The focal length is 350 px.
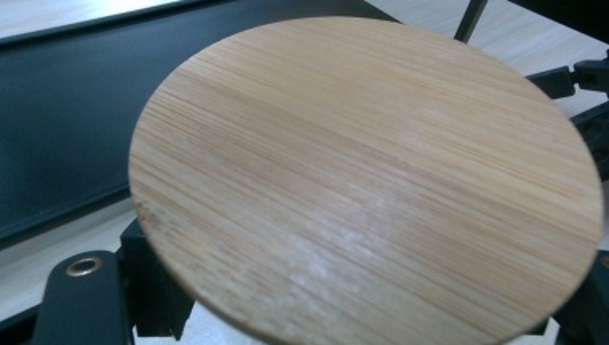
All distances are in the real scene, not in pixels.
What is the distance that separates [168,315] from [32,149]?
199 mm

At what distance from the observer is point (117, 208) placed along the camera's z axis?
201 mm

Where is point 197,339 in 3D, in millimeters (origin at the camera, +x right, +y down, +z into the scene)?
(-50, 78, 161)

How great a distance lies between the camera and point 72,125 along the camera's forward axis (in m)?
0.230

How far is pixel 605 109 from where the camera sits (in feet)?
0.642

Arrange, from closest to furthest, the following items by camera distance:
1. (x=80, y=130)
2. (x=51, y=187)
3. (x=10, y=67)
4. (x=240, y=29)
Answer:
(x=51, y=187)
(x=80, y=130)
(x=10, y=67)
(x=240, y=29)

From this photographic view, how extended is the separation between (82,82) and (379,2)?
13.15 inches

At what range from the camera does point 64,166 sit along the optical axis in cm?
20.8

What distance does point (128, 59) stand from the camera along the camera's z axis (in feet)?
0.924

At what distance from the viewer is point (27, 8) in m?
0.341

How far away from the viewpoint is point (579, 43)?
1.281 feet

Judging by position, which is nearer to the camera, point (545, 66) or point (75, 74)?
point (75, 74)

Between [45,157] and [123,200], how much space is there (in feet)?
0.196

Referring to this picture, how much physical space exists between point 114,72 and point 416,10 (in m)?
0.335

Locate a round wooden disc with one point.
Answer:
(366, 189)

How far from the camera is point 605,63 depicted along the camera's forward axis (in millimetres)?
245

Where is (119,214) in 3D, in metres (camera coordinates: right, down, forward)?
(-0.108, 0.025, 0.198)

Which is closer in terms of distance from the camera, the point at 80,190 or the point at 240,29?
the point at 80,190
